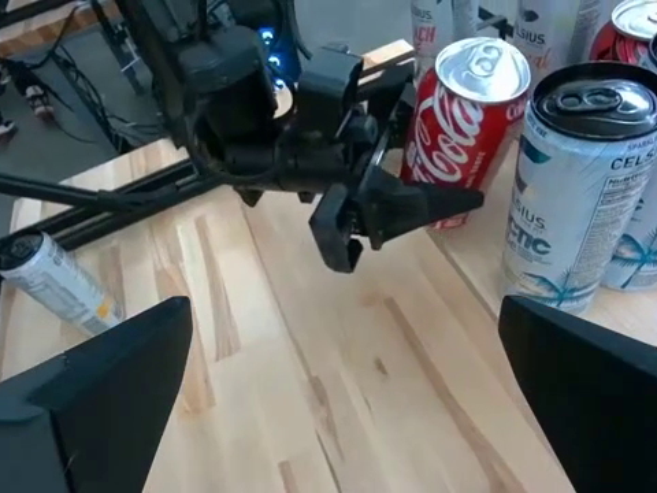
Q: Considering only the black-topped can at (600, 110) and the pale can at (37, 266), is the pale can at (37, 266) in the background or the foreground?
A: the background
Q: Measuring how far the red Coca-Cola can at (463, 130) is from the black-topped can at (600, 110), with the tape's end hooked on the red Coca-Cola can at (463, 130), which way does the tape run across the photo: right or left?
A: right
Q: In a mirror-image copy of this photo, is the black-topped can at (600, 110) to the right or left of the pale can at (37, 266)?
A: left
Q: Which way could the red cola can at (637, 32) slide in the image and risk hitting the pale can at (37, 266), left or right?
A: left
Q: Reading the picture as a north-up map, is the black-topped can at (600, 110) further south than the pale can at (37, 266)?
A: no
